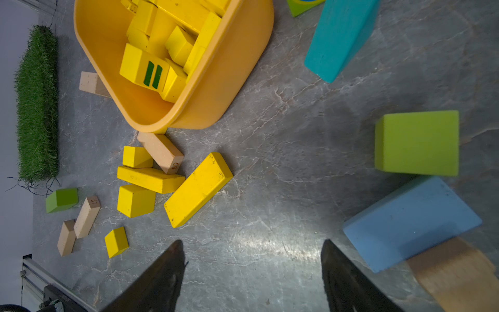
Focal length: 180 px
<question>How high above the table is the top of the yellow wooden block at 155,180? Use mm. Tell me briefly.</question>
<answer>It reaches 30mm.</answer>
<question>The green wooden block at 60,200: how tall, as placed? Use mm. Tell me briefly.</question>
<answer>It's 30mm tall.</answer>
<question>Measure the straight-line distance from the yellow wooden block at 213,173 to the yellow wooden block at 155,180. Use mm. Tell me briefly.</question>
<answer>I get 69mm.</answer>
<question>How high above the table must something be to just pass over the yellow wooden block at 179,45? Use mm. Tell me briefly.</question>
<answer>It reaches 31mm.</answer>
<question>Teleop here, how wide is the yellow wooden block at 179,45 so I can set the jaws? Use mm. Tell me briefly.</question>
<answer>Somewhere near 28mm.</answer>
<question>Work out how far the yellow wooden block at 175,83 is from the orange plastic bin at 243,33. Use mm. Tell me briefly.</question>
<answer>89mm</answer>
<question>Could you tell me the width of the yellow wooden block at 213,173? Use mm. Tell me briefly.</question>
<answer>I'd put it at 32mm.</answer>
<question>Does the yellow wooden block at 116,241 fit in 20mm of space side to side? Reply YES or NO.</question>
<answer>NO.</answer>
